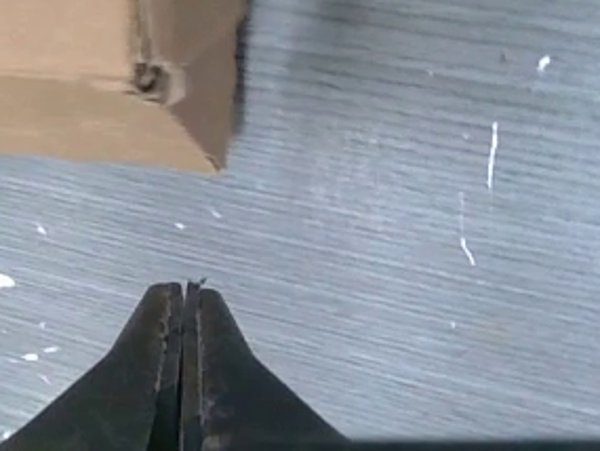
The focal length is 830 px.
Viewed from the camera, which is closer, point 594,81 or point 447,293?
point 594,81

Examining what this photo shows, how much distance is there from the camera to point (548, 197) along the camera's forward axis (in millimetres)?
211

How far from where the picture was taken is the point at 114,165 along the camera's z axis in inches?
9.05

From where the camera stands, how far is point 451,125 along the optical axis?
207mm

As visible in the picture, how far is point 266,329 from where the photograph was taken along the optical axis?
24.3 centimetres

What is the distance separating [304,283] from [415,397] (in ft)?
0.15

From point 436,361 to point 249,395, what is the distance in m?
0.15

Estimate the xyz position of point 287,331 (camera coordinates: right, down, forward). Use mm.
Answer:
(-4, 31, 242)

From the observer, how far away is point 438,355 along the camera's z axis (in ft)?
0.77

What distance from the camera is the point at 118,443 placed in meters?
0.08

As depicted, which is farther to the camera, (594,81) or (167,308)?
(594,81)

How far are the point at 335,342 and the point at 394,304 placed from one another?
2.1 cm

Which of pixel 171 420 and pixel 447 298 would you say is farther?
pixel 447 298

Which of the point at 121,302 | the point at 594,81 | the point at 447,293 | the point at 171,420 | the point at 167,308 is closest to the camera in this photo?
the point at 171,420

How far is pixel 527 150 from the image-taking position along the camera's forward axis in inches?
8.13

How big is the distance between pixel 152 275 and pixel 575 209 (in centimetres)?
11.6

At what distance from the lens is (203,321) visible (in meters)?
0.12

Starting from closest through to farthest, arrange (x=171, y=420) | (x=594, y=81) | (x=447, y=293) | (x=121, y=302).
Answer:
(x=171, y=420), (x=594, y=81), (x=447, y=293), (x=121, y=302)

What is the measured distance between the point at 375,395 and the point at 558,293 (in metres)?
0.06

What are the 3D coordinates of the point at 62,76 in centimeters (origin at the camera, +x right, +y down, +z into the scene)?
(-4.5, -2.8, 15.3)

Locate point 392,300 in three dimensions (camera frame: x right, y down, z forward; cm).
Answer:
(2.4, 2.0, 23.1)

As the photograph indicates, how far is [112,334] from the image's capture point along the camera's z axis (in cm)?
25.5

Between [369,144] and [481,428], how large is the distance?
0.09 m
